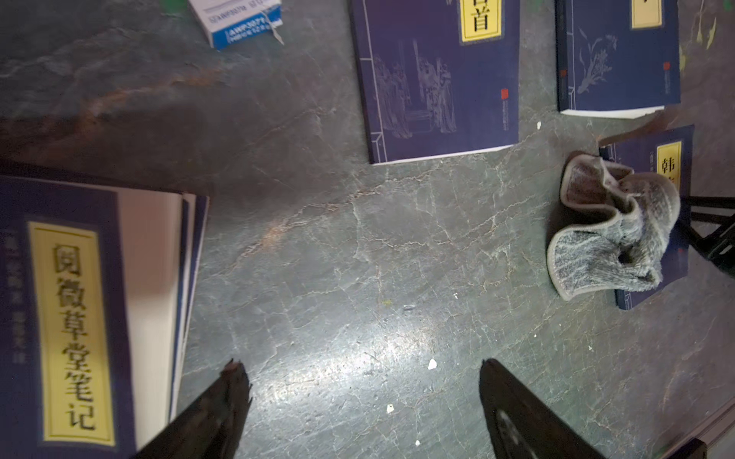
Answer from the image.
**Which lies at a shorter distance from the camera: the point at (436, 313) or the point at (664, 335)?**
the point at (436, 313)

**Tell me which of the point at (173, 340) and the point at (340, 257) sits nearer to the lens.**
the point at (173, 340)

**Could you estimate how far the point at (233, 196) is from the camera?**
16.8 centimetres

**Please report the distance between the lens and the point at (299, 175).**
18.2 centimetres

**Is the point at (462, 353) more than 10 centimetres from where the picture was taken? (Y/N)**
Y

